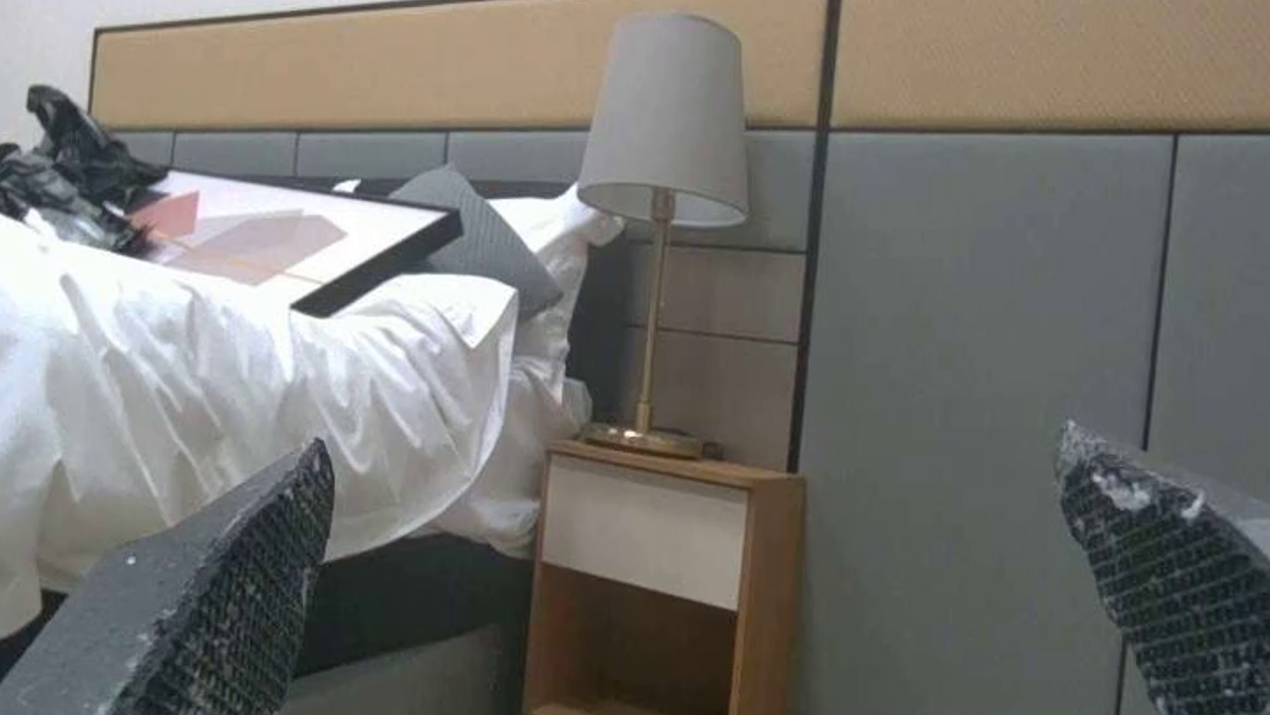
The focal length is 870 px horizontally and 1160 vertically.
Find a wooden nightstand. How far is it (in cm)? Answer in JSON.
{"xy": [664, 578], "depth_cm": 140.7}
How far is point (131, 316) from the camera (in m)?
0.837
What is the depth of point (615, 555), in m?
1.443
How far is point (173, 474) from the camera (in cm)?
85.5
